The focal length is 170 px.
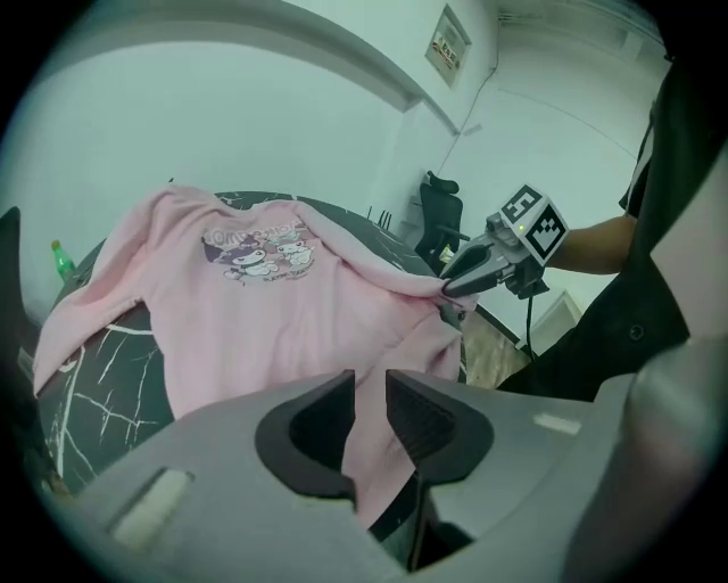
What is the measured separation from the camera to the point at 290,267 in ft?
0.82

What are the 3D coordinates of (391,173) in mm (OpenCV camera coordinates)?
(188, -859, 1168)

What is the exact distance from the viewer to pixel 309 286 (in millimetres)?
232

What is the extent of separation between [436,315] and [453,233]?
0.90m

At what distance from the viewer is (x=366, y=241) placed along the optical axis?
0.41m

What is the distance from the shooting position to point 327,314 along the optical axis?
0.652 feet

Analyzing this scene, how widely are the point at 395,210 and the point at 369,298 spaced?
1.42 m

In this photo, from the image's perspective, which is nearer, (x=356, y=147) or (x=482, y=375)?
(x=356, y=147)

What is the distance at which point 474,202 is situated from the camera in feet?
4.44

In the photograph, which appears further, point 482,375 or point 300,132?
point 482,375

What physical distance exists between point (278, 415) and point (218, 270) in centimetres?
22.7

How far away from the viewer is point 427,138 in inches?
42.20

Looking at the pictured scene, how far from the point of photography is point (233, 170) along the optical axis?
0.56 m

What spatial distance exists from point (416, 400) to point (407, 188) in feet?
5.23

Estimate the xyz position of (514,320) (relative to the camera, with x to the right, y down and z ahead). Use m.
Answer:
(1.494, 0.349, 1.413)

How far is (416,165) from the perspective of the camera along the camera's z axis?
4.020ft

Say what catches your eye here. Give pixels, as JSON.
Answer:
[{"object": "green bottle", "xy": [58, 259]}]
